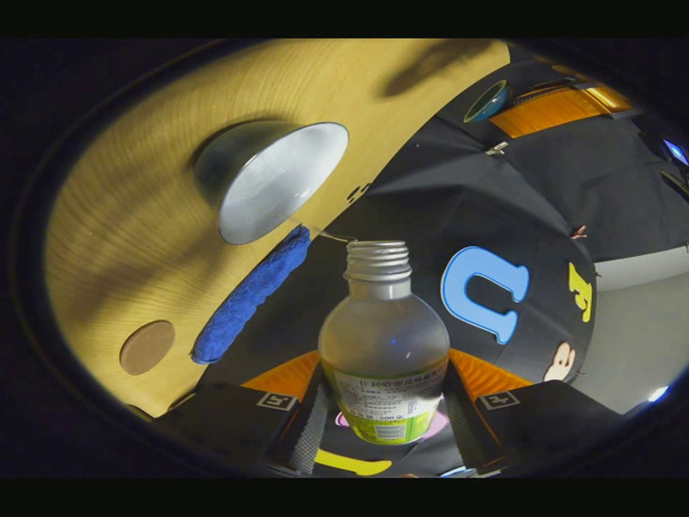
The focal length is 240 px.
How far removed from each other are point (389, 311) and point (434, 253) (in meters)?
0.489

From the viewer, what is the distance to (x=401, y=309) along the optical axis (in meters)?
0.097

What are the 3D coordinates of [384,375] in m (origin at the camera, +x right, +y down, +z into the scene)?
(0.015, 0.054, 0.085)

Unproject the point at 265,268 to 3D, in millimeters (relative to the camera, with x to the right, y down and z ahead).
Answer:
(-96, 12, 276)

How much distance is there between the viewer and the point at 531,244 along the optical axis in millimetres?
529

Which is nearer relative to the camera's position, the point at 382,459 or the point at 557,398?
the point at 557,398

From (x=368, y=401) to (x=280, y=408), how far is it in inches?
1.74

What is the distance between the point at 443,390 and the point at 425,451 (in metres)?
0.461

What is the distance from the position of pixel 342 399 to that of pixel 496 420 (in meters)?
0.078

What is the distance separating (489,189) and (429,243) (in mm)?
286

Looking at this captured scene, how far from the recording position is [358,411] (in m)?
0.096

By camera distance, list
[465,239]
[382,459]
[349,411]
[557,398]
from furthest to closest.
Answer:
[465,239]
[382,459]
[349,411]
[557,398]

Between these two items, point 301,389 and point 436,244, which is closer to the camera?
point 301,389

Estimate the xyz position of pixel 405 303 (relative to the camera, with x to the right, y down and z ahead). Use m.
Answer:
(0.027, 0.022, 0.100)

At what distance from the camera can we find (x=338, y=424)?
0.373m

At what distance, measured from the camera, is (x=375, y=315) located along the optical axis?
0.318 ft

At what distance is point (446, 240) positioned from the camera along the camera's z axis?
54.1 centimetres

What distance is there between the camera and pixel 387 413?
89 mm

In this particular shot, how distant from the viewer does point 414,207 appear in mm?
553

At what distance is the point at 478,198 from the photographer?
22.12 inches

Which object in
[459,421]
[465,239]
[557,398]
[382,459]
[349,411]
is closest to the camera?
[557,398]

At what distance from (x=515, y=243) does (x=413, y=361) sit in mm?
634

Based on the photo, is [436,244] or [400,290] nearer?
[400,290]
